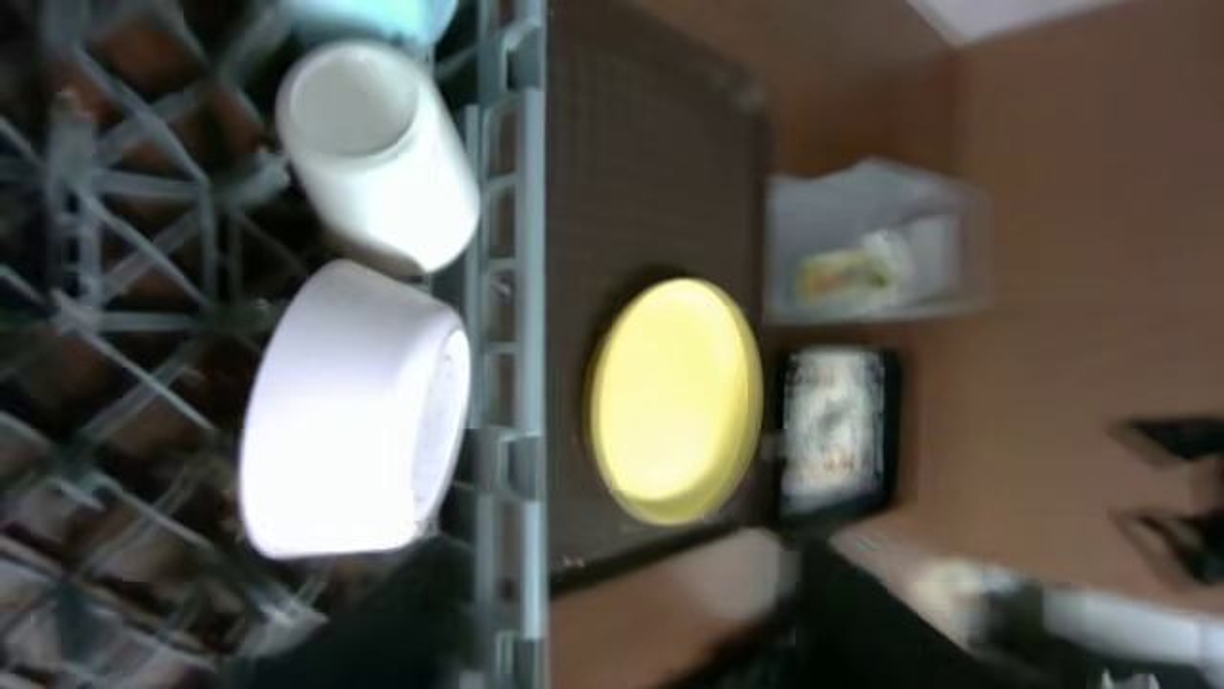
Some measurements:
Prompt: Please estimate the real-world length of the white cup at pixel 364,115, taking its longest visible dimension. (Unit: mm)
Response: 100

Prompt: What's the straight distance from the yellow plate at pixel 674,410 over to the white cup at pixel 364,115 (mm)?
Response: 333

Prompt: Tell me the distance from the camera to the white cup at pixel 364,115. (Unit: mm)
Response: 222

